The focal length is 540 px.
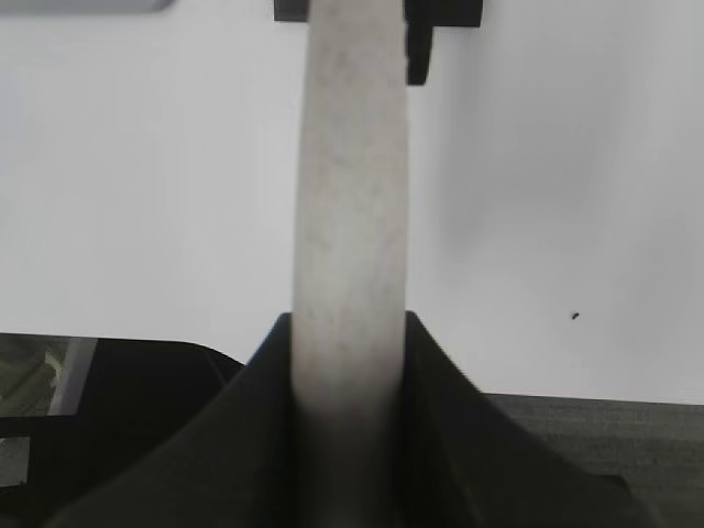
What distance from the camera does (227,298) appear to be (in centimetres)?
27.3

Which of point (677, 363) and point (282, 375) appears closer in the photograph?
point (282, 375)

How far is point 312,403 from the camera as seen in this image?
8.6 cm

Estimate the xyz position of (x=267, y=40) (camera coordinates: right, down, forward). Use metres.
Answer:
(-0.034, -0.080, 0.212)

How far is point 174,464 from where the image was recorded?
6.6cm

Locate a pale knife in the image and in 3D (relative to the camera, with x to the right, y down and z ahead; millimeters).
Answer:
[352, 199], at (0, -7, 81)

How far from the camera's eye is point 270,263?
0.860 feet

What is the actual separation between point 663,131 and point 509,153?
0.203 ft

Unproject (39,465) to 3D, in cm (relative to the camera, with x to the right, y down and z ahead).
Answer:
(-29.2, 20.6, 50.3)

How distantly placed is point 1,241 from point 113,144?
0.271 feet

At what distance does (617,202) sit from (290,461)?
0.203m

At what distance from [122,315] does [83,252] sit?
39mm

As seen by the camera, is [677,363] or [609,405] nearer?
[677,363]

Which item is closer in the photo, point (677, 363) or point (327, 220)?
point (327, 220)

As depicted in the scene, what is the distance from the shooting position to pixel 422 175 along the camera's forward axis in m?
0.237

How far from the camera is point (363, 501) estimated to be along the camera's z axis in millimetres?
85

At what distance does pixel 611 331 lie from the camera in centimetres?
27.3

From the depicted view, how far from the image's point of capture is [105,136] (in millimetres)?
235
